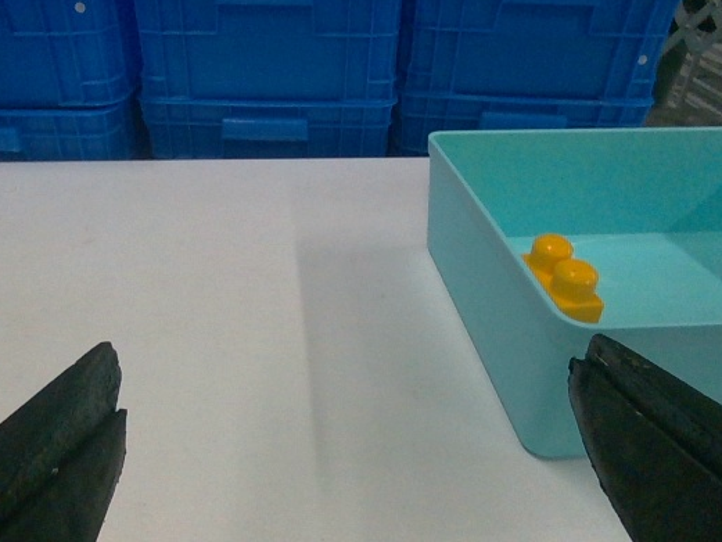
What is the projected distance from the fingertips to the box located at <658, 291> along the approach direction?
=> ~263 millimeters
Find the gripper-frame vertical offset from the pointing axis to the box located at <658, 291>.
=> down: 192 millimeters
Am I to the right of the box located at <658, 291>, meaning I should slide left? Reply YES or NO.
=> NO
